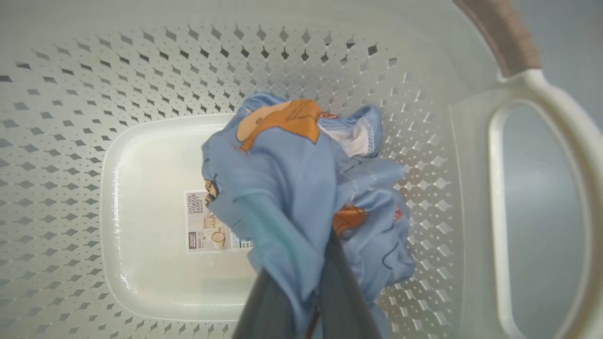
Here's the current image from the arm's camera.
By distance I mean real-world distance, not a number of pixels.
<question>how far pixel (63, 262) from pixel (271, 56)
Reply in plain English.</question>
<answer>The straight-line distance between pixel (63, 262) and pixel (271, 56) is 9.2 in.</answer>
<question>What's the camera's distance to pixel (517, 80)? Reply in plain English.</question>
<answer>In camera coordinates, pixel (517, 80) has a depth of 3.7 in.</answer>
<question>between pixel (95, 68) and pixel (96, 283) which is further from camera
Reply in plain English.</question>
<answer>In terms of distance to the camera, between pixel (95, 68) and pixel (96, 283) the larger belongs to pixel (96, 283).</answer>
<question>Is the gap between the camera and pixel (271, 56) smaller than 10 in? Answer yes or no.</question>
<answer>Yes</answer>
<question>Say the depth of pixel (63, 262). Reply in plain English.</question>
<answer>The image puts pixel (63, 262) at a depth of 7.2 in.</answer>
